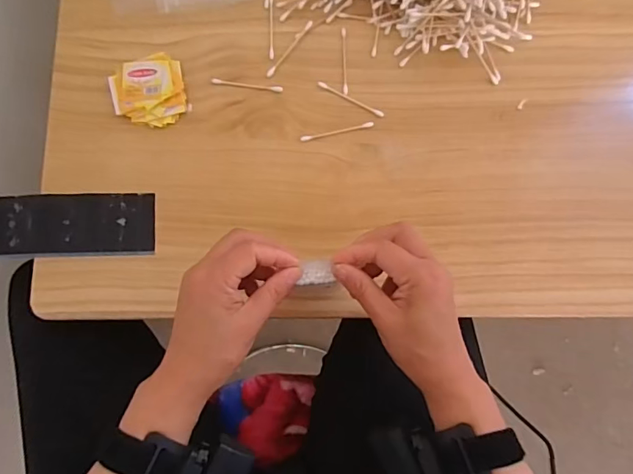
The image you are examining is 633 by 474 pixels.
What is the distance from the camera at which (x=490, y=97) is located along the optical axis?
1.521 ft

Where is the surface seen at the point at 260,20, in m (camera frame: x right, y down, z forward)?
(-0.057, -0.222, 0.477)

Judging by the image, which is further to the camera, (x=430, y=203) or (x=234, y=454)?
(x=430, y=203)

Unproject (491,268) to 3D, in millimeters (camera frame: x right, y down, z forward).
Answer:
(162, 29, 436)

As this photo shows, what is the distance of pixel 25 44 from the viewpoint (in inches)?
27.19

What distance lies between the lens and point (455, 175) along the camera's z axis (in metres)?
0.450

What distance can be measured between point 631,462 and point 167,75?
106.7 centimetres

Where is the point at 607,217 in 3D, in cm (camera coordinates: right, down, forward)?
(27.8, -1.9, 45.1)

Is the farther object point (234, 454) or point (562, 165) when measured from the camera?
point (562, 165)

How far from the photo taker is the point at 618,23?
1.595 ft

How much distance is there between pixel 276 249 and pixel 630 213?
0.351 metres

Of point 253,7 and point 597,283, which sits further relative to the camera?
point 253,7

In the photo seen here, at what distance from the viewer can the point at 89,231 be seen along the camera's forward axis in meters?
0.436

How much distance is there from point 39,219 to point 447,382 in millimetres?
393

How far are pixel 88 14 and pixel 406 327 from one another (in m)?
0.446

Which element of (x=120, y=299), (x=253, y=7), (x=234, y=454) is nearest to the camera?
(x=234, y=454)

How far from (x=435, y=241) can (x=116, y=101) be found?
0.337 m

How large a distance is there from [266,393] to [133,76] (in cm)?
34.9

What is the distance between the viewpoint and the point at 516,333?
934 mm

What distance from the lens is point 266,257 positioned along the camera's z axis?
0.330 meters

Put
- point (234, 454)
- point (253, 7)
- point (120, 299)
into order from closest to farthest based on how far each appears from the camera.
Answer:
point (234, 454) < point (120, 299) < point (253, 7)

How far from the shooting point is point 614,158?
18.07 inches

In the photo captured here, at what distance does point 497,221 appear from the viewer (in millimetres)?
444
